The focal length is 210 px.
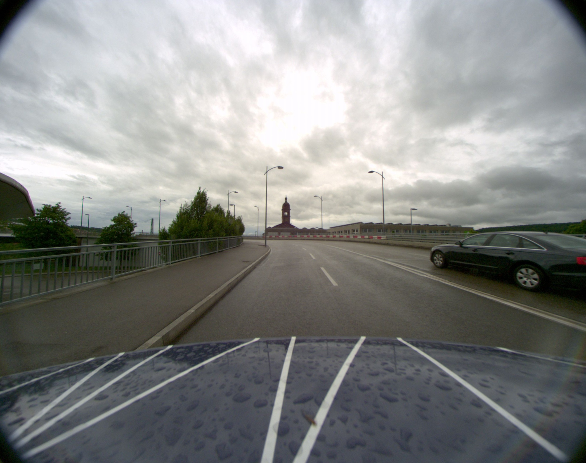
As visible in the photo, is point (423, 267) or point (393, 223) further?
point (393, 223)

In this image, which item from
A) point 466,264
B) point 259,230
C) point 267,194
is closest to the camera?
point 466,264

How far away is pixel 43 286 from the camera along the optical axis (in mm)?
3986

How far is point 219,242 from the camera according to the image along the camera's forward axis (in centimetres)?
1332

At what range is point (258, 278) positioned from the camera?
778 centimetres

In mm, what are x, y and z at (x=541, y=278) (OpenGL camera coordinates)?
(5634, -1009, -4684)

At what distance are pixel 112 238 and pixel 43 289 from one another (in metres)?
45.2

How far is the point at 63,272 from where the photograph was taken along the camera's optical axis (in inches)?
170

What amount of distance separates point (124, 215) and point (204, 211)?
38.5 meters

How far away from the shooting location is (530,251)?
4922mm

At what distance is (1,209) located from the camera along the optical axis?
13292mm

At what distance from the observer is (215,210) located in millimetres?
18642

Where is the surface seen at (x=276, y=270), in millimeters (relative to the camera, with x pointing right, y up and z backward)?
(-782, -1639, -9138)

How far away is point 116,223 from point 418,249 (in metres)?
49.5

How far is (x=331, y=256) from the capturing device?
42.6ft

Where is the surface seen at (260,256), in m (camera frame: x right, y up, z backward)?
(-2.15, -1.48, -13.21)

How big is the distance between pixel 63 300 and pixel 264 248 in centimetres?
1532

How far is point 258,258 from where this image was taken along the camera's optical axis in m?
12.3

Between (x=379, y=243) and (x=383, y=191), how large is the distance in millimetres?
6264

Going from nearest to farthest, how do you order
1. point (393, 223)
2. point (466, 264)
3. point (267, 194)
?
point (466, 264), point (267, 194), point (393, 223)

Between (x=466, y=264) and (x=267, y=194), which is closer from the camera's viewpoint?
(x=466, y=264)

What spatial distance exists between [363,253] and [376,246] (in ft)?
24.6
